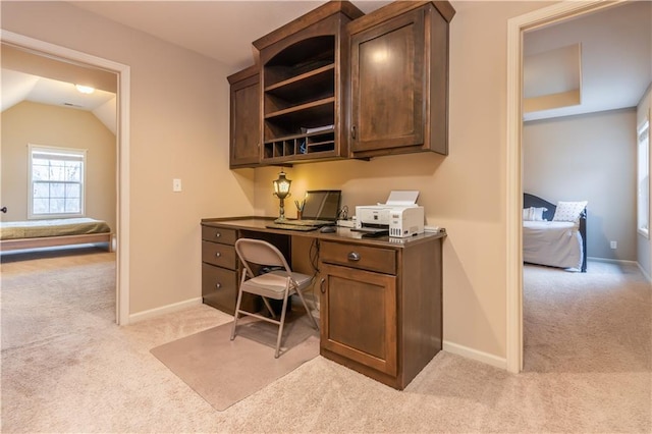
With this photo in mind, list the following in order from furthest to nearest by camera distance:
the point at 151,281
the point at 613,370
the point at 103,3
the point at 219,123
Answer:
the point at 219,123
the point at 151,281
the point at 103,3
the point at 613,370

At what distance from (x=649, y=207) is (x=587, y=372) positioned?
357 cm

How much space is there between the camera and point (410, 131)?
6.14 feet

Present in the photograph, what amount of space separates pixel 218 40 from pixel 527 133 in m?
5.75

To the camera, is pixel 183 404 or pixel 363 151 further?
pixel 363 151

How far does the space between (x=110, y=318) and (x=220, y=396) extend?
169 cm

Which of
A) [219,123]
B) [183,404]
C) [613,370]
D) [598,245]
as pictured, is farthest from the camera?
[598,245]

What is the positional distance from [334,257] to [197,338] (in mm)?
1258

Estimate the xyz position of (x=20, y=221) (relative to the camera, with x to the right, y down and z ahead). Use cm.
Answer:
(-586, 9, 593)

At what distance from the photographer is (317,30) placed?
2201 millimetres

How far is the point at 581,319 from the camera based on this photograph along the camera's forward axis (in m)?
2.66

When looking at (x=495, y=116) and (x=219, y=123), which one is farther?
(x=219, y=123)

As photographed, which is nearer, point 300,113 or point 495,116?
point 495,116

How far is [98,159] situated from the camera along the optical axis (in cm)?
679

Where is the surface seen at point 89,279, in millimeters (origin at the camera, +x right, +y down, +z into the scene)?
(-3047, 806, 3973)

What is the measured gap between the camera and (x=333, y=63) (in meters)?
2.34

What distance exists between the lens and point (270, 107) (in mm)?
2695

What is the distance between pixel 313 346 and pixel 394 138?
1.52 metres

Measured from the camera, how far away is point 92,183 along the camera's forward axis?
22.0ft

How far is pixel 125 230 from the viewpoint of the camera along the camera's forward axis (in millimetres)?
2527

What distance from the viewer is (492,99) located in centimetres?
190

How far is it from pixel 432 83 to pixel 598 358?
206 cm

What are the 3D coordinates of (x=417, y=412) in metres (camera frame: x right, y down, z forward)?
(0.44, 0.94, 1.49)
